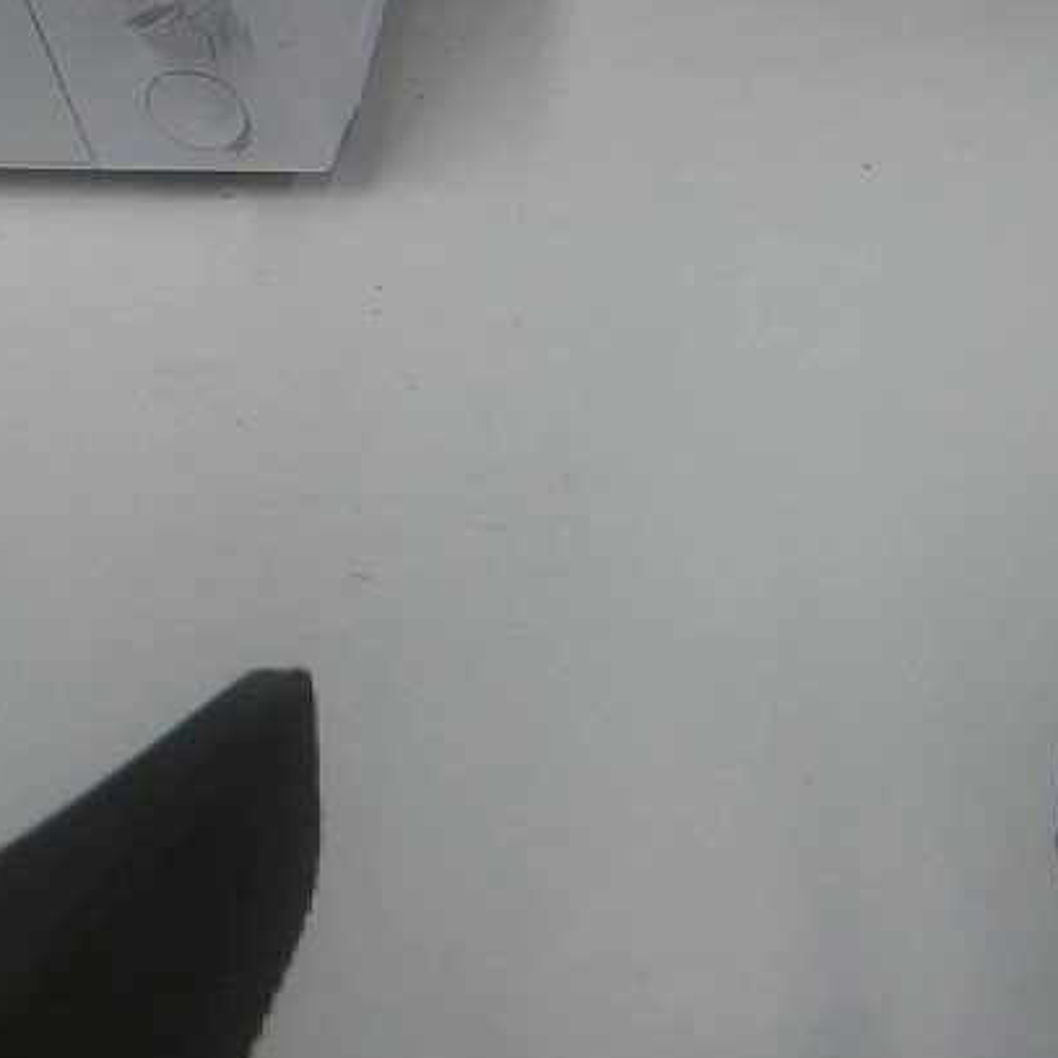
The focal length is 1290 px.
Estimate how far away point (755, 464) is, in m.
0.45
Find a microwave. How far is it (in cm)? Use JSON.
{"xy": [79, 6], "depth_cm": 45.8}
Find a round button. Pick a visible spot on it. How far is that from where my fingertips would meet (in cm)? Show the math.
Where the fingertips would meet: at (695, 759), depth: about 12.0 cm
Round button: at (193, 107), depth: about 49.1 cm
Forward = object depth - fingertip depth = 49.1 - 12.0 = 37.1 cm
Right of the fingertips: about -18.8 cm
Down from the fingertips: about -14.9 cm
Total distance = sqrt(forward^2 + right^2 + down^2) = sqrt(37.1^2 + (-18.8)^2 + (-14.9)^2) = 44.2 cm
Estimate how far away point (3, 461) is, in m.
0.44
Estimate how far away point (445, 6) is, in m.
0.62
